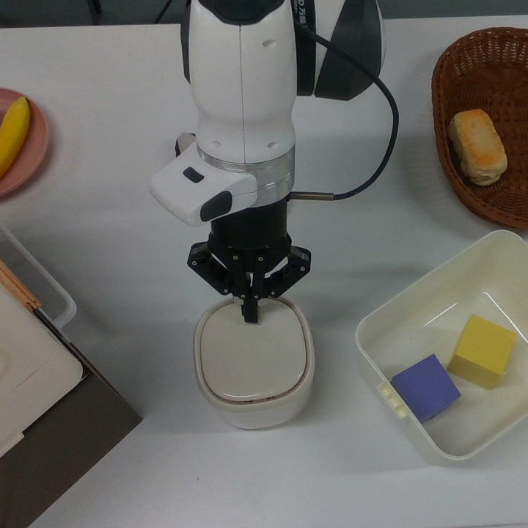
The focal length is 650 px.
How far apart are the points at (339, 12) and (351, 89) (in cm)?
6.8
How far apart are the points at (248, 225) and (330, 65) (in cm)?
16.0
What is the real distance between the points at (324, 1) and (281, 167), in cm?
15.0
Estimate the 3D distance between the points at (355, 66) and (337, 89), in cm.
3.1
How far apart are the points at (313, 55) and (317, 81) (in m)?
0.03
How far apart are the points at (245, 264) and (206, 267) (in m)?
0.04
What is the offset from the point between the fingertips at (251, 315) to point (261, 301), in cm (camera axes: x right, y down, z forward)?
1.4, -1.8, -2.6
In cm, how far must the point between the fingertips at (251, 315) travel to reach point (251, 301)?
3.7
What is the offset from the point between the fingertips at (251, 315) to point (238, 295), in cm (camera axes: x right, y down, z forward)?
-0.9, -2.4, -3.9
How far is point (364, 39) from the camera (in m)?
0.57
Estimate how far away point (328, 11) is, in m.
0.57
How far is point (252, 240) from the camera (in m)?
0.61
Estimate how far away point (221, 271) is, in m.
0.70
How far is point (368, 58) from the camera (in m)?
0.58
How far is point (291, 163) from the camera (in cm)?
58.0
